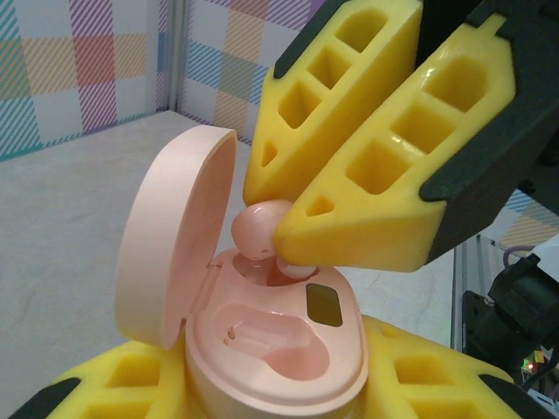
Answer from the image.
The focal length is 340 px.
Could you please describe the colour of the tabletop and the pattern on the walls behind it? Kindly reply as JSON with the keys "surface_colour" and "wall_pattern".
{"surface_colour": "light grey", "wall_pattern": "multicoloured plaid"}
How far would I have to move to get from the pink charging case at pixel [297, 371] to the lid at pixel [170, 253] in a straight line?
3.6 cm.
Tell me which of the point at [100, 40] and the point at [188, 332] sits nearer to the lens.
The point at [188, 332].
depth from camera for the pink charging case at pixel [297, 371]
7.0 cm.
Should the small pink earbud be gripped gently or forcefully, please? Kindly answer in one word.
Gently
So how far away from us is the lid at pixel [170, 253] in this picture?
6.1 cm.
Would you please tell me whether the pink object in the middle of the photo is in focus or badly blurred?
In focus
